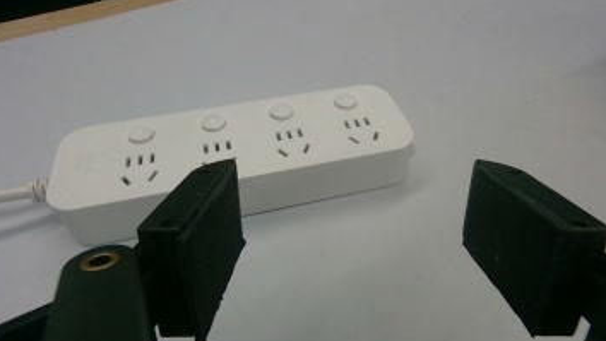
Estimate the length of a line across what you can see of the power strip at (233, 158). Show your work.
Actual span: about 19.9 cm
Edge pixels: (48, 194), (408, 126)
Apparent span = sqrt((408 - 48)^2 + (194 - 126)^2) = 366 px
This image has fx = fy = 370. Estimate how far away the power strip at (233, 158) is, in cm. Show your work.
Distance from the camera = focal length * actual span / apparent span = 370 * 19.9 / 366 = 20.1 cm
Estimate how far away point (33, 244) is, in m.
0.204
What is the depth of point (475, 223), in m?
0.104
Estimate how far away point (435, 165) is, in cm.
24.8
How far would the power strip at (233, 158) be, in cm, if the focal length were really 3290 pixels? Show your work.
Distance from the camera = focal length * actual span / apparent span = 3290 * 19.9 / 366 = 178.9 cm
